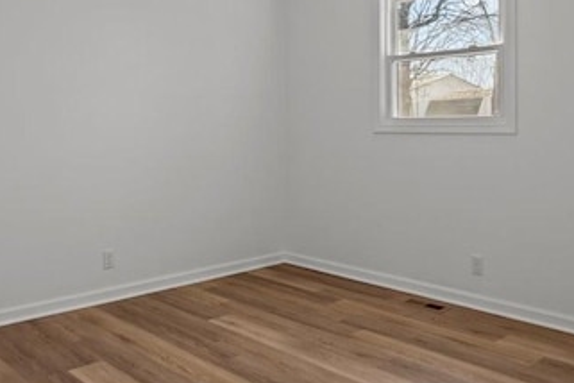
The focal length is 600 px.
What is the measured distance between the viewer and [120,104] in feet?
12.8

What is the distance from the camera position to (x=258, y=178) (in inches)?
191

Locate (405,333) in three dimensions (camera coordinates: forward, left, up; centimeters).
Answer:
(341, -64, -77)

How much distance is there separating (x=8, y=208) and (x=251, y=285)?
5.76ft

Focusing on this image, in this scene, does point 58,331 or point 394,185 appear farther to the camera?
point 394,185

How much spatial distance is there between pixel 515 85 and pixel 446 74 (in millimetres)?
546

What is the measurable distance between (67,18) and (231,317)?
2.09 m

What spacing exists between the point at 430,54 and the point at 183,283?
7.71ft

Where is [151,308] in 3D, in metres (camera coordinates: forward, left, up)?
(3.77, 0.86, -0.73)

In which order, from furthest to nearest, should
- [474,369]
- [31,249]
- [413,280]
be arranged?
1. [413,280]
2. [31,249]
3. [474,369]

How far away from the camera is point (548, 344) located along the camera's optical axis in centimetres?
328

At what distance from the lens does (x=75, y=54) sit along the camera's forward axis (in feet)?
12.0

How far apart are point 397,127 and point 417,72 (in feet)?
1.34

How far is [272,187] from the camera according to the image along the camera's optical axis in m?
4.96

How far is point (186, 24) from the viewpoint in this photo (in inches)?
167

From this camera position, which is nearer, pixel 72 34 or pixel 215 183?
pixel 72 34

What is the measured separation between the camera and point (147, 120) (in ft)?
13.3

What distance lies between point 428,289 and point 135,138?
7.25 ft

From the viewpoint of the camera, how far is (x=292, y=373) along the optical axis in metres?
2.86

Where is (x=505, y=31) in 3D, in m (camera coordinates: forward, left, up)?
(3.65, -1.31, 0.97)

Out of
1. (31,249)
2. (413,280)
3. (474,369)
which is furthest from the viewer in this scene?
(413,280)

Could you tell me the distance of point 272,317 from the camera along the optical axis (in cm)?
366

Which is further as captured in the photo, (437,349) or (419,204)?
(419,204)
